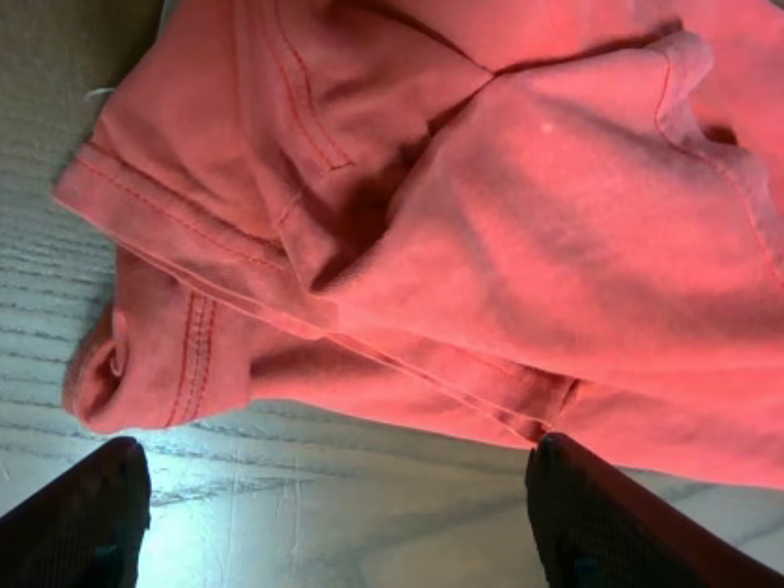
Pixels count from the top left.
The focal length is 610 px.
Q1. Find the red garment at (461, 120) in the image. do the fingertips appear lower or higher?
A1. The fingertips are lower in the image.

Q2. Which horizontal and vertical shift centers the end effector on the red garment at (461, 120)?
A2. 0.037 meters to the right and 0.028 meters up to line up with the red garment at (461, 120).

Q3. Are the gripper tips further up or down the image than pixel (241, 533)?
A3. The gripper tips are further up in the image.

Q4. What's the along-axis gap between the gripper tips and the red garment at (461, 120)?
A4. About 0.109 meters along the axis.

